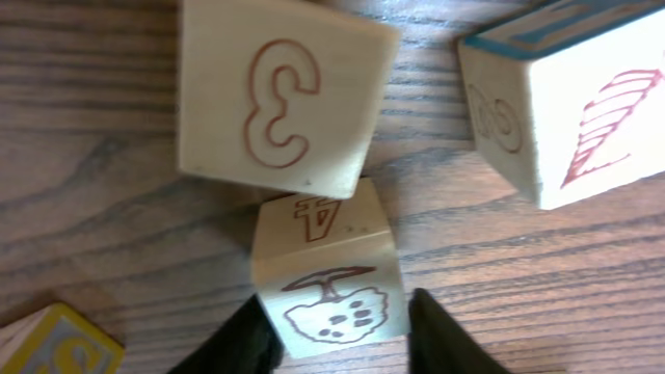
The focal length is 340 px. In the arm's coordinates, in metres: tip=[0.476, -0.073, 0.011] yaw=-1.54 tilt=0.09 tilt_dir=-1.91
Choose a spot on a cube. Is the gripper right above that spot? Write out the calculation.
Cube: at (326, 276)
Where the gripper would land: (329, 307)
Offset right in the picture: about -0.001 m
Offset up in the picture: about 0.021 m
Picture right, in the arm's axes = (cos(yaw), sin(yaw)) = (cos(-1.54), sin(-1.54)) = (0.031, -1.000)
Picture up, in the arm's axes = (-sin(yaw), cos(yaw)) = (1.000, 0.031)
Move = offset right * picture right + offset up * picture up = -0.001 * (0.031, -1.000) + 0.021 * (1.000, 0.031) = (0.021, 0.002) m
New position = tip + move = (0.476, -0.073) + (0.021, 0.002) = (0.497, -0.071) m
Distance to move = sqrt(0.021^2 + 0.002^2) = 0.021 m
Lined up (within 0.02 m)? 0.021 >= 0.02, so no
